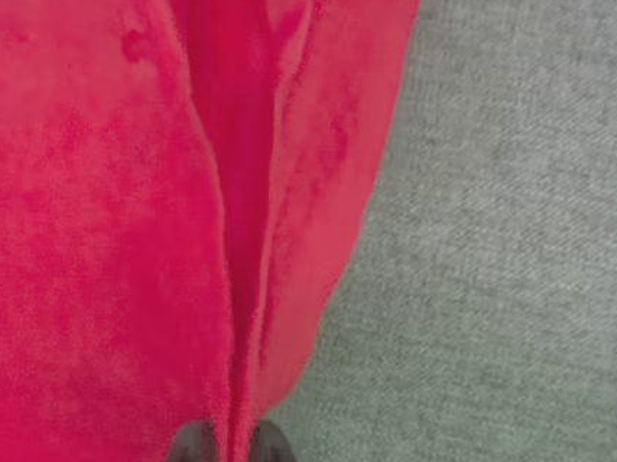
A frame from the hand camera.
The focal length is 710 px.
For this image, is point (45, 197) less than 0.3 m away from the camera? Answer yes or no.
Yes
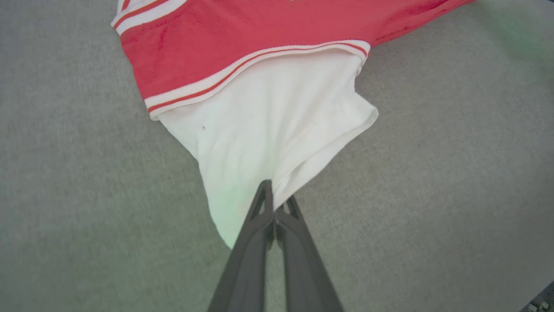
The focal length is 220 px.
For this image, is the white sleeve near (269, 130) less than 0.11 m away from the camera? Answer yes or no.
No
